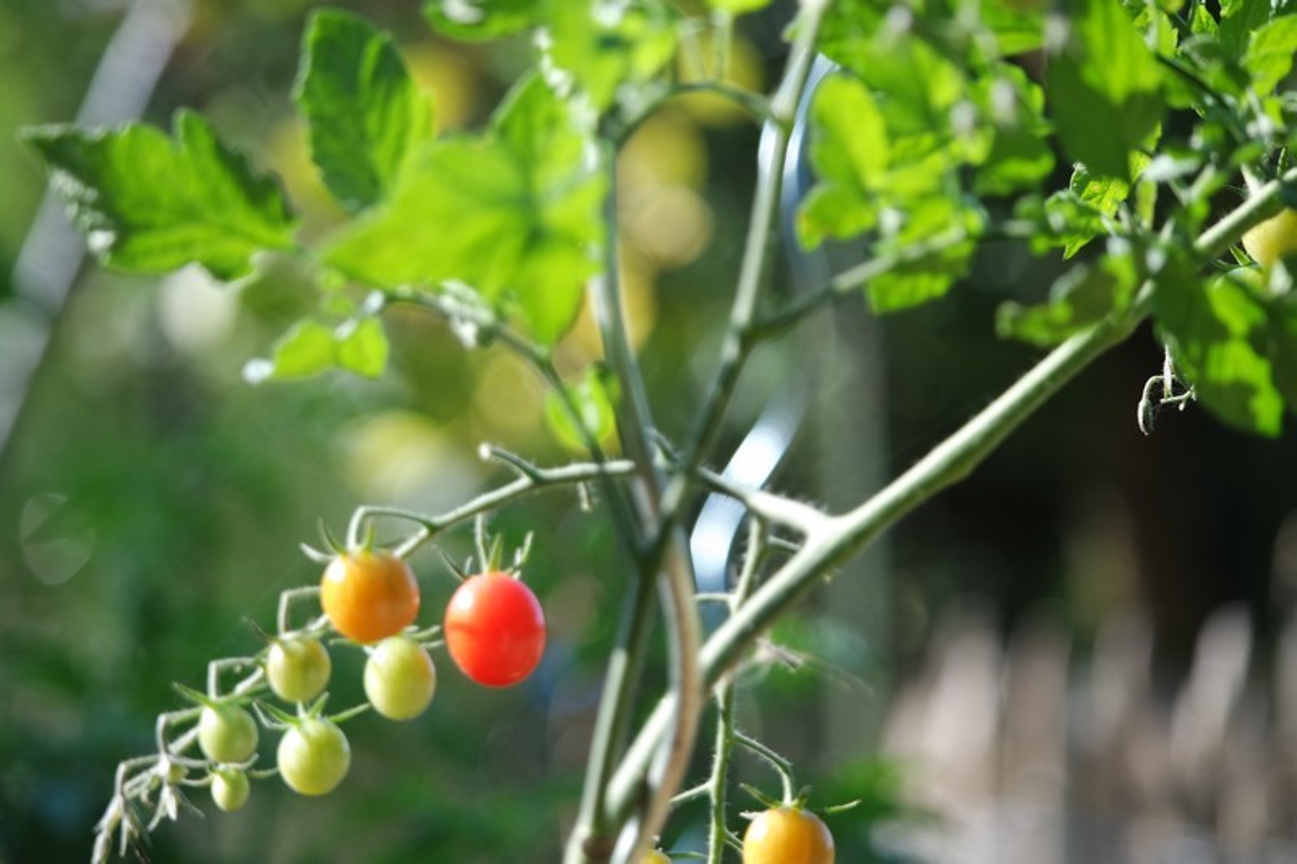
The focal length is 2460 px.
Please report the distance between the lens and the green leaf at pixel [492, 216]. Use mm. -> 454 mm
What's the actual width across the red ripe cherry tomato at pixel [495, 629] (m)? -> 0.023 m
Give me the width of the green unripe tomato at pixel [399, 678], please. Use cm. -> 1.6 cm
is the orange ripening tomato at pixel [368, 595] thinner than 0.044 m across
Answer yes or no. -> yes
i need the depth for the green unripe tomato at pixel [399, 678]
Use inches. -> 22.1 in
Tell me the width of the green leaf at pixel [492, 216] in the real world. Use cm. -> 5.2 cm
